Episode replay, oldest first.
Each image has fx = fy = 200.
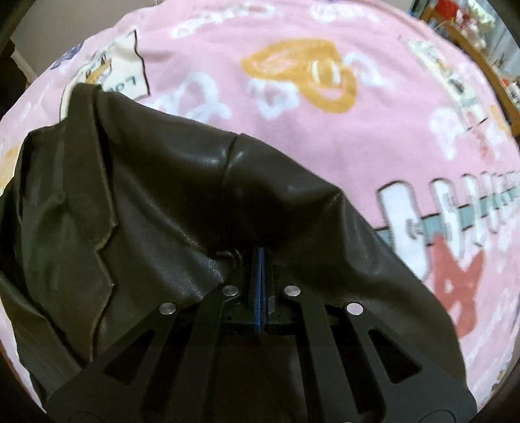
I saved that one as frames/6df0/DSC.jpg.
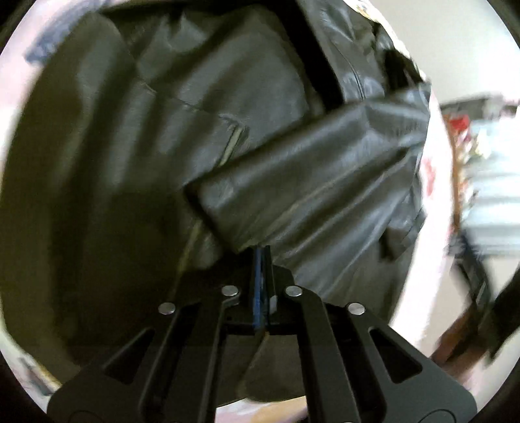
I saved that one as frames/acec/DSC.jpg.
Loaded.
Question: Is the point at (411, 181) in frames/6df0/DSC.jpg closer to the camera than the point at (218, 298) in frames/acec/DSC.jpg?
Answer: no

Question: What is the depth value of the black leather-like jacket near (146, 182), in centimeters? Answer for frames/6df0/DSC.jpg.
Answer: 12.3 cm

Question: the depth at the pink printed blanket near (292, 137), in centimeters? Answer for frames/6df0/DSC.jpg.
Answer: 13.2 cm

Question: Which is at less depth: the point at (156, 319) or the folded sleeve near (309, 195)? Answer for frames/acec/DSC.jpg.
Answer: the point at (156, 319)

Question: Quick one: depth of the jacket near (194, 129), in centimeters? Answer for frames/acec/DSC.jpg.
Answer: 12.7 cm

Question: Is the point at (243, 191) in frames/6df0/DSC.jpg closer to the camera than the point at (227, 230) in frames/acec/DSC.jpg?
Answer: yes

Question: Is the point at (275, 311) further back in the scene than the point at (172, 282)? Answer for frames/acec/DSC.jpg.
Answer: no

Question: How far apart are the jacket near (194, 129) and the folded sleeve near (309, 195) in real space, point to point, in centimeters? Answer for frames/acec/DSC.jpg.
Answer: 10.0 cm

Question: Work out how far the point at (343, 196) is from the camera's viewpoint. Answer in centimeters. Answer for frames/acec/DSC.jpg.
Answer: 17.6 cm

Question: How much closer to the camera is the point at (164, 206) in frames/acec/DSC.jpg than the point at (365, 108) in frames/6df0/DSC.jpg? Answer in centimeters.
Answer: 3.0 cm

